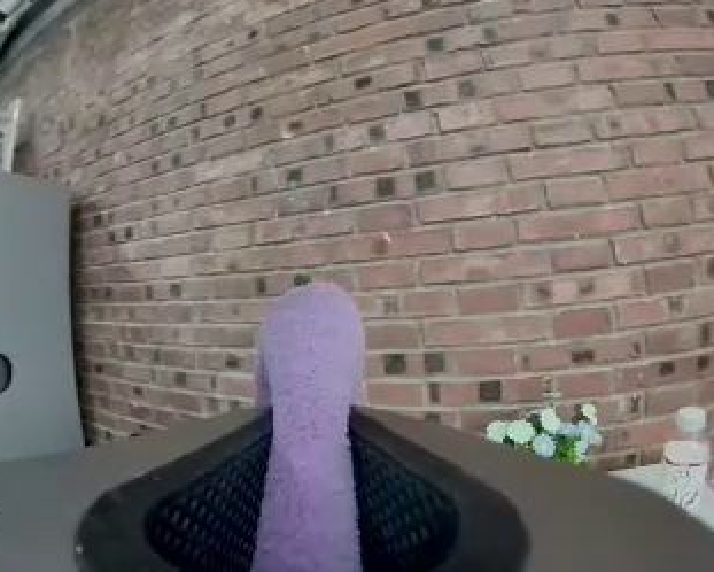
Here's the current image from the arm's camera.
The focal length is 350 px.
<question>Could you check which is nearer to the camera, pixel (97, 343) or pixel (233, 276)? Reply in plain English.</question>
<answer>Checking pixel (97, 343) against pixel (233, 276), the one with less depth is pixel (233, 276).</answer>
<question>Between pixel (138, 334) and pixel (575, 72), what's closest to the camera? Reply in plain English.</question>
<answer>In the depth comparison of pixel (138, 334) and pixel (575, 72), the closer one is pixel (575, 72).</answer>
<question>What's the camera's distance to the brick wall at (542, 138)? No need to be exact. Reply in plain English.</question>
<answer>Seen from the camera, the brick wall at (542, 138) lies at a depth of 24 inches.</answer>
<question>How far does the brick wall at (542, 138) sit from pixel (233, 276)? No need to be exact. Reply in plain English.</question>
<answer>As the crow flies, pixel (233, 276) to the brick wall at (542, 138) is 29 inches.</answer>
